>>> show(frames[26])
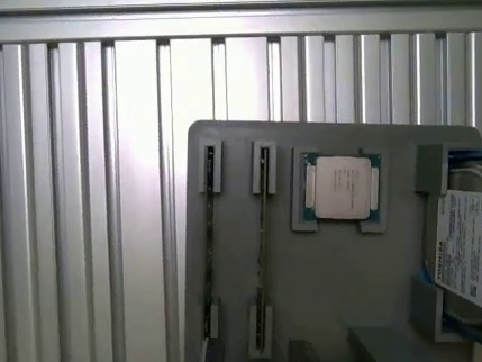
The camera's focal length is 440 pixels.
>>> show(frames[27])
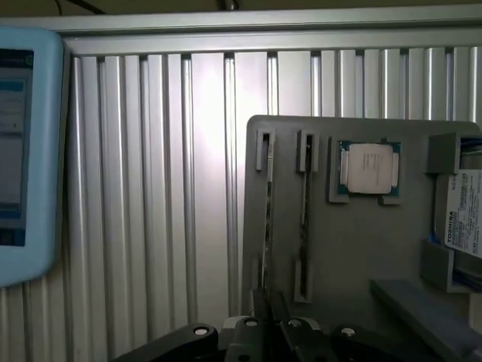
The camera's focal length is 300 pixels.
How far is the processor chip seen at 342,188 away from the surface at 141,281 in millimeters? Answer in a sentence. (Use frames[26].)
My estimate is 157mm.
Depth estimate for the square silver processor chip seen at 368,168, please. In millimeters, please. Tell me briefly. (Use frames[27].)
About 257mm.
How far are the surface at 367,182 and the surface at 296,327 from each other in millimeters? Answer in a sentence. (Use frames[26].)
It's about 114mm.
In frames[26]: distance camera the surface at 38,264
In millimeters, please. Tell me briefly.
312mm or so.
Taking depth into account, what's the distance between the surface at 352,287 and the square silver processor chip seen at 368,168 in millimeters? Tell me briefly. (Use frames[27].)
About 108mm.
